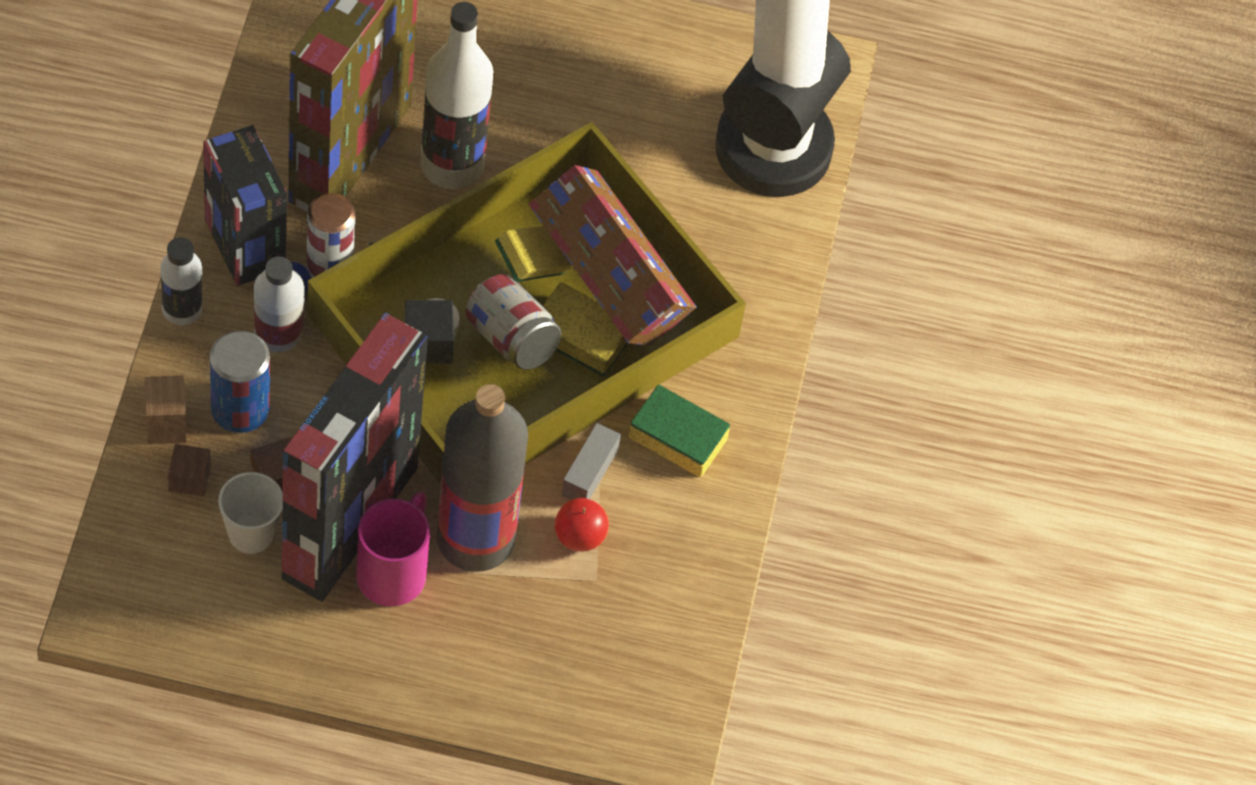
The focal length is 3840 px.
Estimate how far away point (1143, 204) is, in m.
5.74
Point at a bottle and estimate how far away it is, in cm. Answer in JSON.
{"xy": [181, 283], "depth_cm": 432.8}
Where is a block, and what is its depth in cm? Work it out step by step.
Location: (591, 463)
Edge pixels: (571, 498), (611, 430)
Size in the image = √((611 − 571)² + (498 − 430)²) = 79 px
Actual size ≈ 9.2 cm
Depth = focal length × actual size / size in the image = 3840 × 9.2 / 79 = 447.2 cm
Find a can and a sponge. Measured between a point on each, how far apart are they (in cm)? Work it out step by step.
Can: at (239, 382), depth ≈ 423.7 cm
Sponge: at (532, 253), depth ≈ 439.2 cm
Difference in the image plane ≈ 35.1 cm
Depth difference = 439.2 − 423.7 = 15.5 cm
Distance = √(difference in the image plane² + depth difference²) = √(35.1² + 15.5²) = 38.4 cm
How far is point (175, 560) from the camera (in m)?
4.25
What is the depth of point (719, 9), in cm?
469.6
